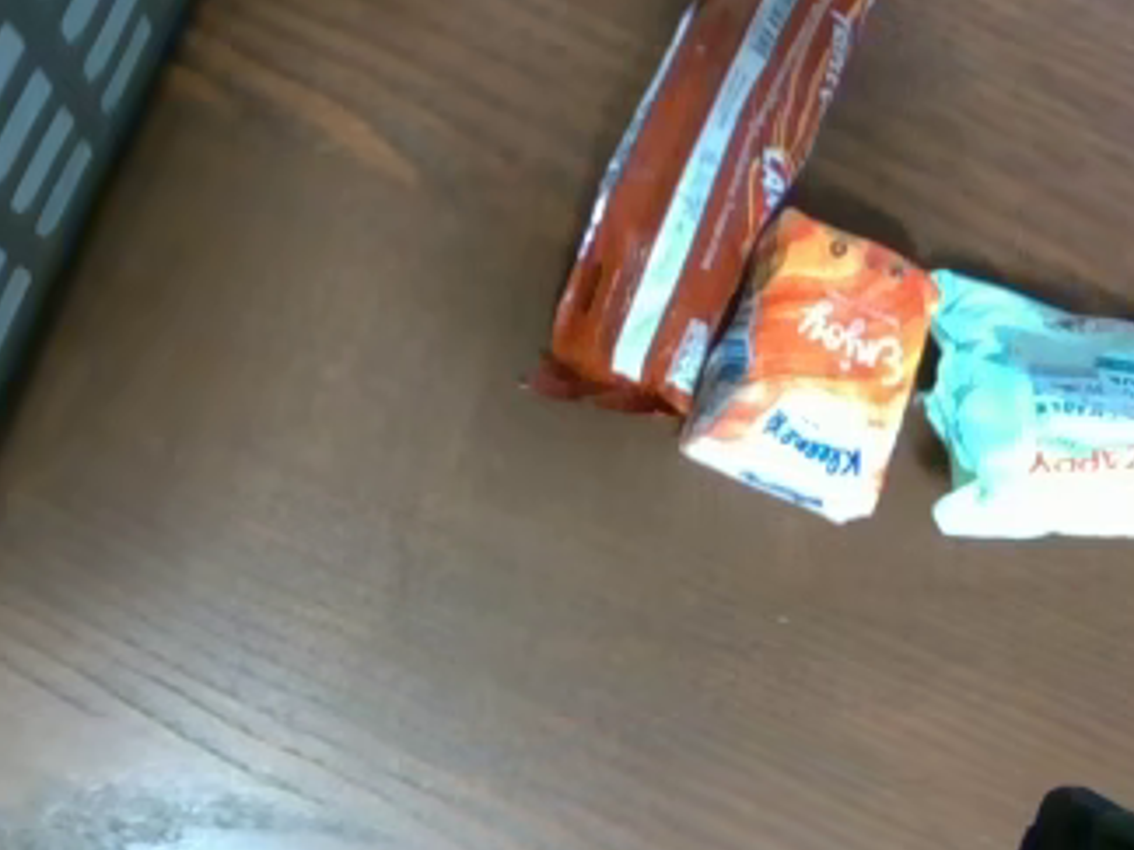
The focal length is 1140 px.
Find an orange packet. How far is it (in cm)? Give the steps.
Position in the image: (817, 358)
Endpoints: (766, 492), (868, 243)
Size in pixels = sqrt((868 - 766)**2 + (492 - 243)**2) = 269 px
True size ~ 7.4 cm
Depth = focal length * true size / size in pixels = 1140 * 7.4 / 269 = 31.4 cm
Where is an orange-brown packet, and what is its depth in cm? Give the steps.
Position in the image: (715, 148)
Endpoints: (645, 96), (797, 167)
Size in pixels = sqrt((797 - 645)**2 + (167 - 96)**2) = 168 px
True size ~ 4.7 cm
Depth = focal length * true size / size in pixels = 1140 * 4.7 / 168 = 31.9 cm
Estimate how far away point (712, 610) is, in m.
0.33
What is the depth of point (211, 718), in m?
0.33
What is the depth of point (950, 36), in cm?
35.1
